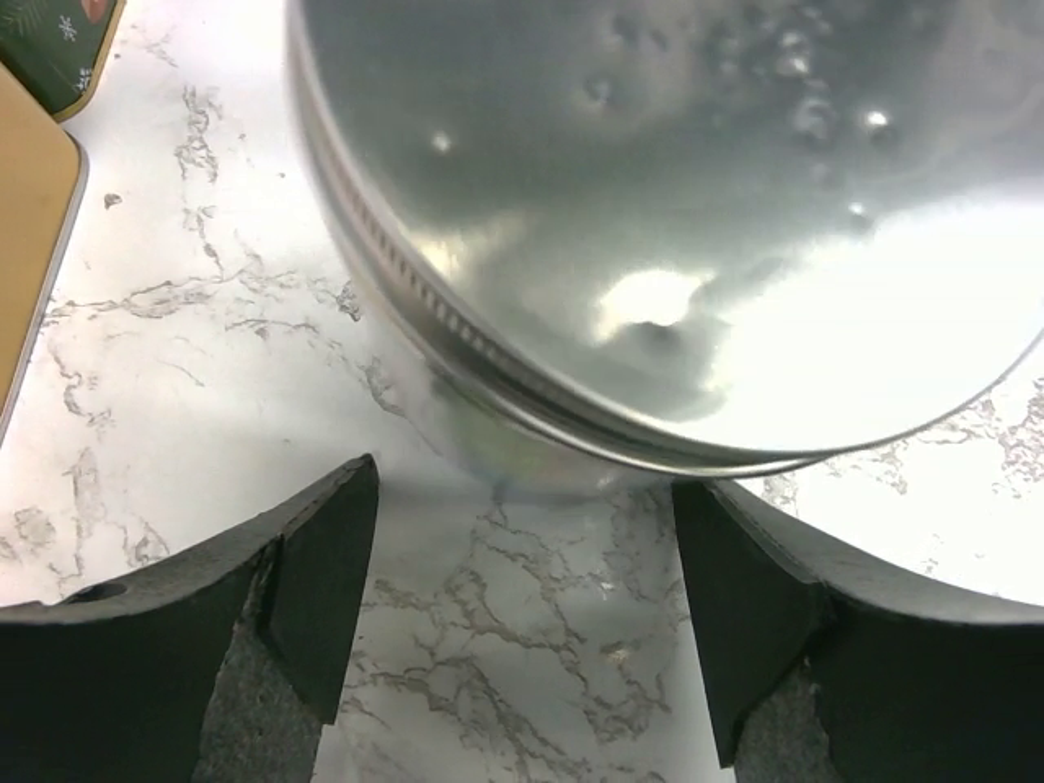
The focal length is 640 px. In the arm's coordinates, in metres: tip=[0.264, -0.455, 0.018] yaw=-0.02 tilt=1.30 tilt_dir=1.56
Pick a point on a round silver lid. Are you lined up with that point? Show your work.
Round silver lid: pixel (747, 224)
Going straight down, the gripper lands at: (524, 473)
Offset right in the picture ≈ 0.028 m
Offset up in the picture ≈ 0.000 m
Picture right, in the arm's axes = (cos(yaw), sin(yaw)) = (cos(-0.02), sin(-0.02)) = (1.000, -0.020)
Picture up, in the arm's axes = (-sin(yaw), cos(yaw)) = (0.020, 1.000)
Move = offset right * picture right + offset up * picture up = 0.028 * (1.000, -0.020) + 0.000 * (0.020, 1.000) = (0.028, -0.001) m
Goal = tip + move = (0.264, -0.455) + (0.028, -0.001) = (0.292, -0.456) m
Length of the move = sqrt(0.028^2 + (-0.001)^2) = 0.028 m
Lined up (within 0.02 m)? 0.028 >= 0.02, so no
